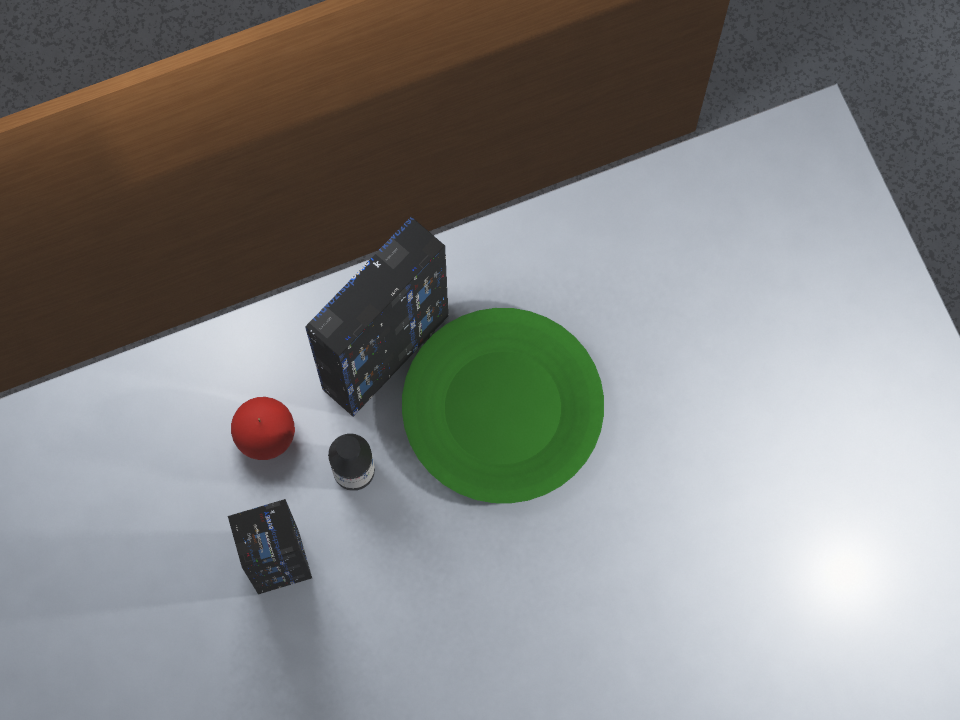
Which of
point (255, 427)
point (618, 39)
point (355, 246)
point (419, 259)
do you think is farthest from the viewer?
point (355, 246)

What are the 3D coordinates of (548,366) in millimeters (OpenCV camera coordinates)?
(92, 9, 2759)

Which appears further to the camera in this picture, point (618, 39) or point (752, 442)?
point (618, 39)

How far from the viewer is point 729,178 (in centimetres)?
284.1

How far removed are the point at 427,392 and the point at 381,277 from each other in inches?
11.46

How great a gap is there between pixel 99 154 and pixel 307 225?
62.4cm

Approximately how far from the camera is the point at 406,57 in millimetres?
2996

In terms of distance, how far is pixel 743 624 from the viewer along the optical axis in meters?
2.67

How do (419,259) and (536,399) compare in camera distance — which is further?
(536,399)

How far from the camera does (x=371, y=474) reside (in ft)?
8.84

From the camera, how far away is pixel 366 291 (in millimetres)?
2490

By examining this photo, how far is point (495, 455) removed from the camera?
2.73m

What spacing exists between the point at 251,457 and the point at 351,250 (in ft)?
3.39

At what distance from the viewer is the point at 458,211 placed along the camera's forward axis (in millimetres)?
3695

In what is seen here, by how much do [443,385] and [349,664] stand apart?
39.1 centimetres

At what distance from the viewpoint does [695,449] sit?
2.73 meters

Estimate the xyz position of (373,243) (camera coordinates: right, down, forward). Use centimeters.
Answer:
(-19.0, -20.8, 367.9)
